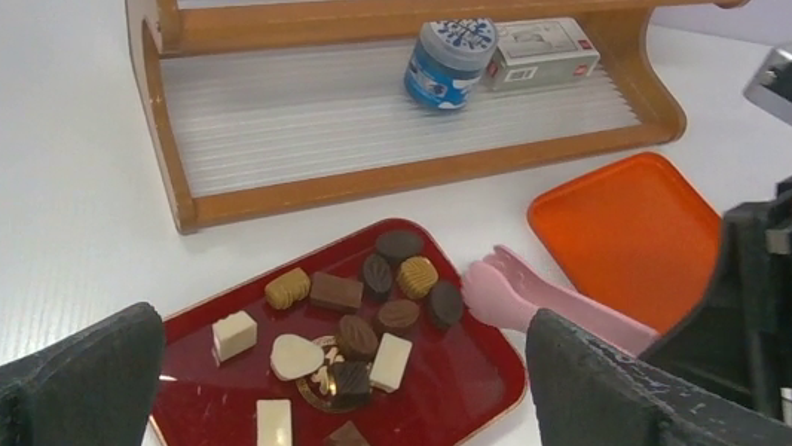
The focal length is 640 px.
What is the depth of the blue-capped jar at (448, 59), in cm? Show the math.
Actual size ≈ 6.0 cm
Endpoints: (415, 47), (482, 72)
Apparent size = √((482 − 415)² + (72 − 47)²) = 72 px
Depth = focal length × actual size / apparent size = 640 × 6.0 / 72 = 53.3 cm
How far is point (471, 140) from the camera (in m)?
0.583
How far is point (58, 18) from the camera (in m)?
0.548
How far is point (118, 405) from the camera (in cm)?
12.2
